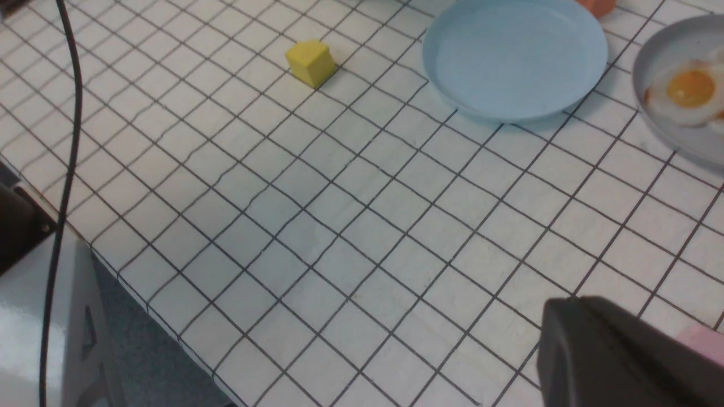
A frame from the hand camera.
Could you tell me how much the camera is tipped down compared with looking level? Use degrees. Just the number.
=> 59
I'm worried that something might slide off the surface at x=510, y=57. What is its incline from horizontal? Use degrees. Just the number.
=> 1
